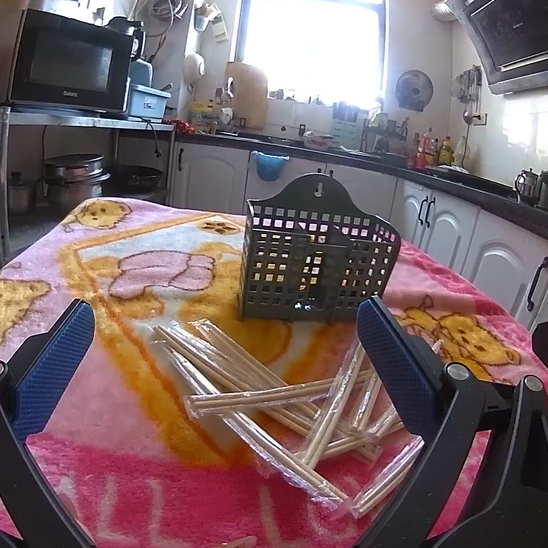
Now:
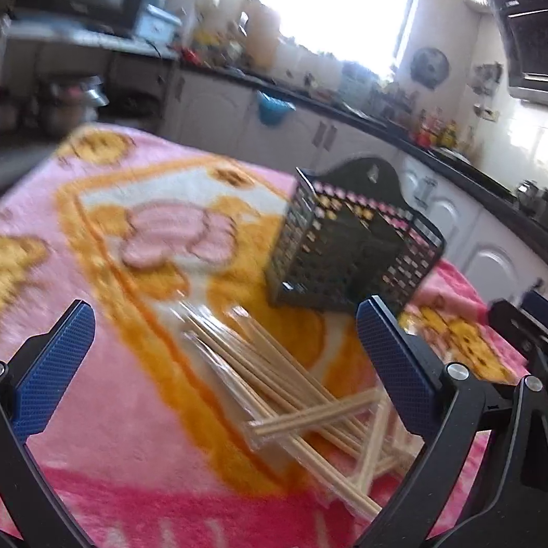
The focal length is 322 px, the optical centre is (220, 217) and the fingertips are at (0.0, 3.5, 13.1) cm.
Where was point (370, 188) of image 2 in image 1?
[321, 204]
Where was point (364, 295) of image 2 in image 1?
[330, 301]
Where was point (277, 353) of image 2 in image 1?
[237, 353]
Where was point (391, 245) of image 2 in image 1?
[348, 251]
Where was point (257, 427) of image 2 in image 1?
[197, 399]
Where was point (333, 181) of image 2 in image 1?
[282, 204]
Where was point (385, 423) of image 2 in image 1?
[342, 406]
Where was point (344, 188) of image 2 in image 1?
[296, 209]
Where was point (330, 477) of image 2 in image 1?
[276, 452]
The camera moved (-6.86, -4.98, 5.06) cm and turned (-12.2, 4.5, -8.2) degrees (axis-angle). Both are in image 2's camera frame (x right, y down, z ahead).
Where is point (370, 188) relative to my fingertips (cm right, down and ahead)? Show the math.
Same point in image 1: (321, 204)
Lens distortion: too large to triangulate
Depth ≈ 33.0 cm
Right of the camera ≈ 16.8 cm
Down from the camera ≈ -3.2 cm
Offset = (right, down, depth) − fingertips = (16.8, -3.2, 33.0) − (0.0, 3.5, 13.1) = (16.8, -6.7, 19.9) cm
Between the fingers? no
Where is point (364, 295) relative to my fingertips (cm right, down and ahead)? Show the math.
Same point in image 1: (330, 301)
Lens distortion: too large to triangulate
Depth ≈ 31.5 cm
Right of the camera ≈ 15.6 cm
Down from the camera ≈ 8.4 cm
Offset = (right, down, depth) − fingertips = (15.6, 8.4, 31.5) − (0.0, 3.5, 13.1) = (15.6, 4.9, 18.4) cm
Between the fingers? no
